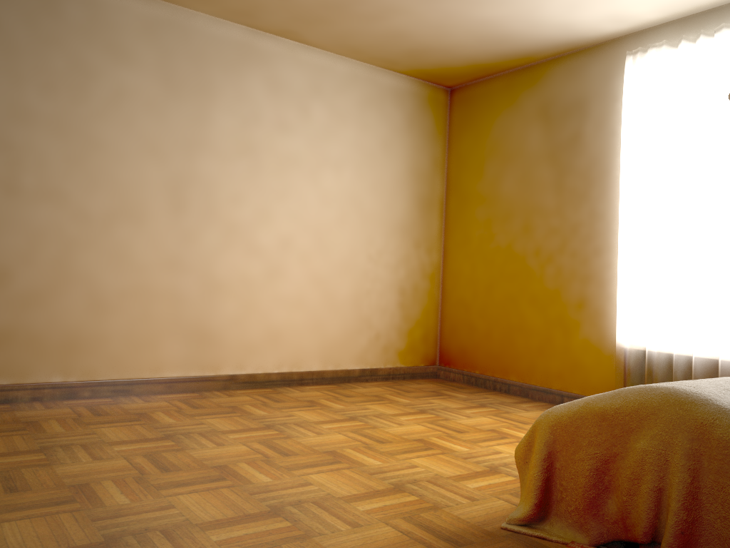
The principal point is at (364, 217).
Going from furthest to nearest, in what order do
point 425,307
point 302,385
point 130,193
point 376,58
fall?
point 425,307
point 376,58
point 302,385
point 130,193

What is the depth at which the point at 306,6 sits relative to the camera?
399 centimetres

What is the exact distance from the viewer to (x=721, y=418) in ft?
5.40

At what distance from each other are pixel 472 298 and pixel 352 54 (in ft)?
6.98

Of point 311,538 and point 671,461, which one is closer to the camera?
point 671,461

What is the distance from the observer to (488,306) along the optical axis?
4.88 m

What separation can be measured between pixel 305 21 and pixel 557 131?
1.94 m

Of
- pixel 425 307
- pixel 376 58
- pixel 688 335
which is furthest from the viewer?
pixel 425 307

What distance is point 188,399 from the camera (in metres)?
3.78

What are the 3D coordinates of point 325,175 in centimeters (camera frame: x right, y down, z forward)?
(-30, -31, 470)

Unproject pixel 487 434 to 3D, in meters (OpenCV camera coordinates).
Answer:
(0.64, 1.14, 3.30)

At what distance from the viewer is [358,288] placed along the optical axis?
15.8ft

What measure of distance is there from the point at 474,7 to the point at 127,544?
334cm

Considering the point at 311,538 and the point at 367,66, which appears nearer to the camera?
the point at 311,538

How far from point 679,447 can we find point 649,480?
129mm

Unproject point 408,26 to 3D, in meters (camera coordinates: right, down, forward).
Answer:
(0.29, -1.28, 4.23)

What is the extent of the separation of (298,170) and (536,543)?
123 inches

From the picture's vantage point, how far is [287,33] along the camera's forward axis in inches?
175

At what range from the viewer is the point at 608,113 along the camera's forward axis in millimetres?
4203

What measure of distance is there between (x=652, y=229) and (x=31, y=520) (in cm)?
342

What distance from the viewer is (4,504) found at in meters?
1.98

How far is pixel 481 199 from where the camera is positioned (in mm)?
5060
